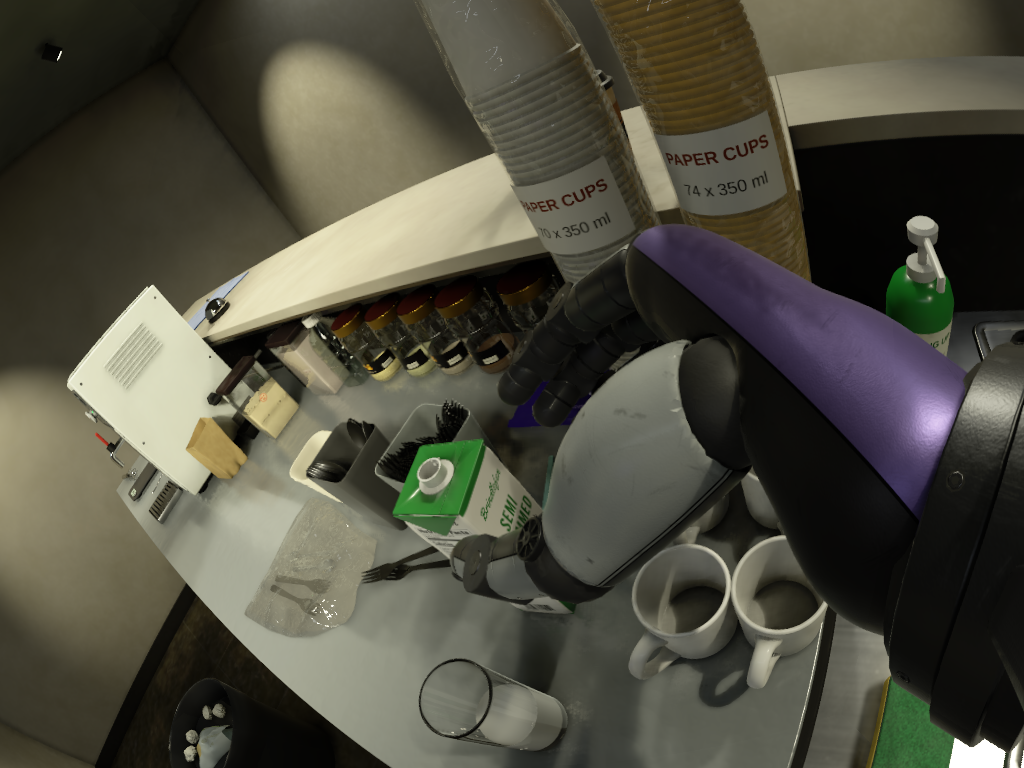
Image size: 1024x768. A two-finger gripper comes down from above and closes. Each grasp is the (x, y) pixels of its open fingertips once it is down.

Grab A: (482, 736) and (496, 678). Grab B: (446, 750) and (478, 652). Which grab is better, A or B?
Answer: B

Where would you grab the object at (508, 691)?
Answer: [[457, 752], [492, 656]]

